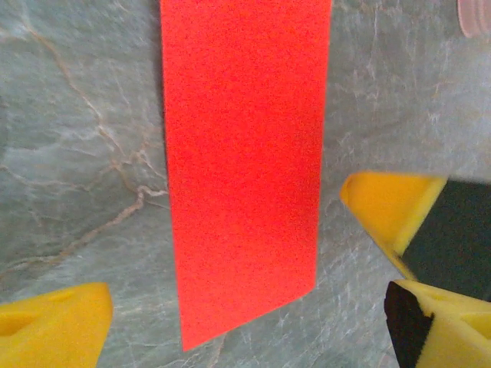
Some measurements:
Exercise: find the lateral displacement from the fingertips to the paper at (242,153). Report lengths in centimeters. left 0.2
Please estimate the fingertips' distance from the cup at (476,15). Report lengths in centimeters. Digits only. 38.2
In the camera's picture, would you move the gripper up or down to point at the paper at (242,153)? up
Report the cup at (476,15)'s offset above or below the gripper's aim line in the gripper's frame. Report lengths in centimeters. up 9.4
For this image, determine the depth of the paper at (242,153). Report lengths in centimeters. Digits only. 15.4
